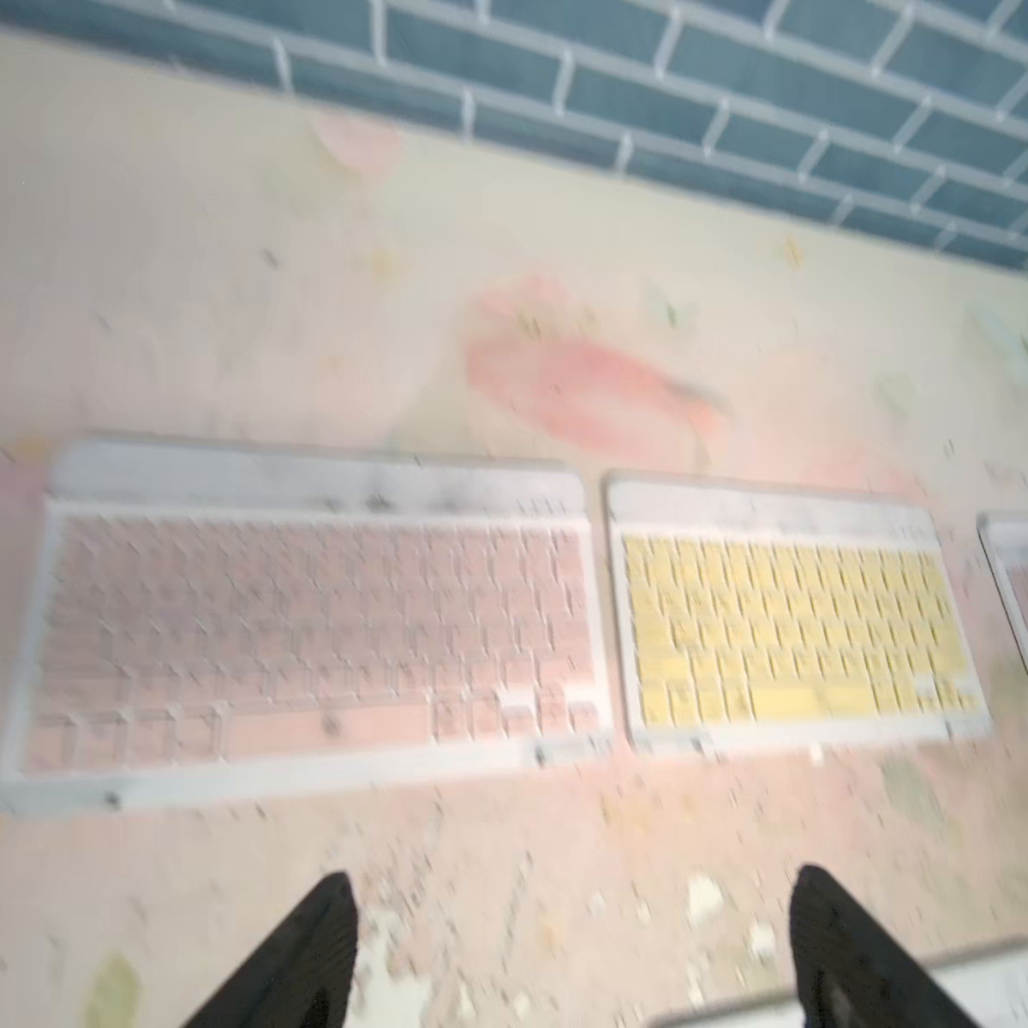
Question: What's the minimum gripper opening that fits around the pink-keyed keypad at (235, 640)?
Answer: 9.9 cm.

